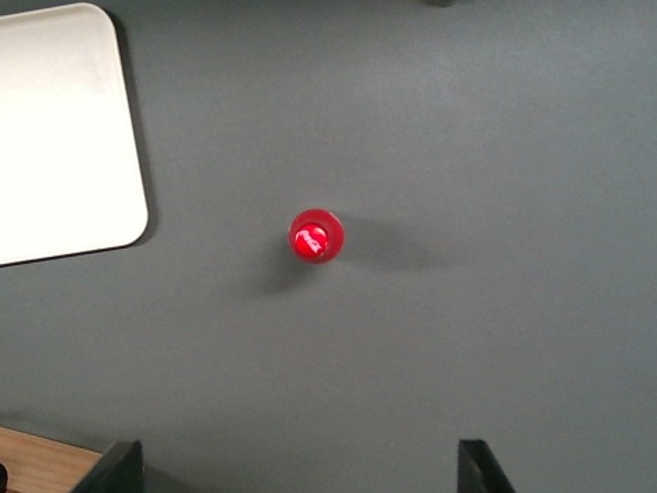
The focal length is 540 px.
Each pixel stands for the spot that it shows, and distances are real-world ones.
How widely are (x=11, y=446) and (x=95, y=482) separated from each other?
593 mm

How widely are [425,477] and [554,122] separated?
0.435m

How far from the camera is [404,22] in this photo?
59.4 centimetres

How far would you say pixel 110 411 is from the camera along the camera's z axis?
0.626m

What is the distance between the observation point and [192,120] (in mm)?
602

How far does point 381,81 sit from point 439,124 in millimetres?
80

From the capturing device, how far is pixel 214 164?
0.604m

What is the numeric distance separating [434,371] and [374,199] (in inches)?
8.30

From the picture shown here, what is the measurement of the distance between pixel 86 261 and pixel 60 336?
0.096 meters

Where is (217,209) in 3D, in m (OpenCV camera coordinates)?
(-0.126, -0.042, 0.607)

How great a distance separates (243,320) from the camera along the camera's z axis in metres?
0.616

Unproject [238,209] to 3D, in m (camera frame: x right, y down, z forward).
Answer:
(-0.102, -0.042, 0.607)

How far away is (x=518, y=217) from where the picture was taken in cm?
60.5

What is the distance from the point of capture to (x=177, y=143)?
1.979 ft

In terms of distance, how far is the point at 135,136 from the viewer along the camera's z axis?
604 millimetres

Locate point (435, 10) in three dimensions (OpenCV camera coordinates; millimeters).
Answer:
(117, -259, 593)

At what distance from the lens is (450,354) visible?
0.615m

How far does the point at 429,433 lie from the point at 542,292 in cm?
21.0
